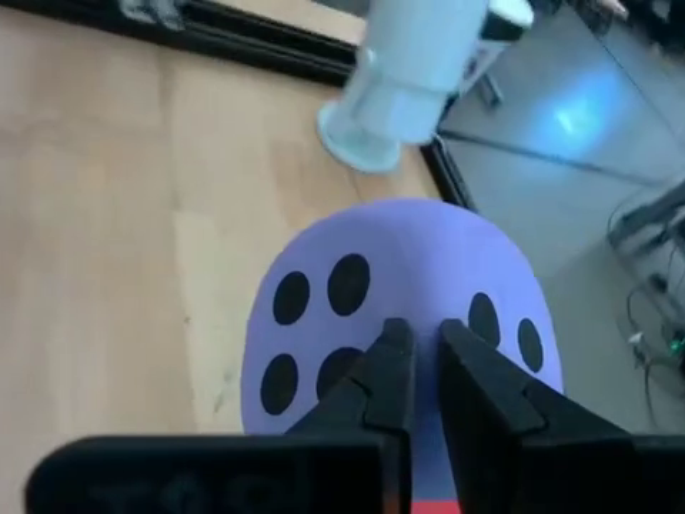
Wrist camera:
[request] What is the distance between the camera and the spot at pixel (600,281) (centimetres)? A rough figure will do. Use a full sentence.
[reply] Relative to the camera, the spot at pixel (600,281) sits at a depth of 214 cm.
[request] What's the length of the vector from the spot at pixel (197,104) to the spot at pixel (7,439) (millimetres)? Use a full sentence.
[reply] The distance from the spot at pixel (197,104) to the spot at pixel (7,439) is 306 mm.
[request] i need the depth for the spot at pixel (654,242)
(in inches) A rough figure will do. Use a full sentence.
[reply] In camera coordinates, the spot at pixel (654,242) has a depth of 101 in.
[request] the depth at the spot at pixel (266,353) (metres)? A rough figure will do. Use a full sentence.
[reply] The estimated depth of the spot at pixel (266,353) from the camera is 0.14 m.
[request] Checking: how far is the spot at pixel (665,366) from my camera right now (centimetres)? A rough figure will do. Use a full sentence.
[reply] The spot at pixel (665,366) sits 200 cm from the camera.
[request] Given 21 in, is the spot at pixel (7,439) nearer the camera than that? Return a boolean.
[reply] True
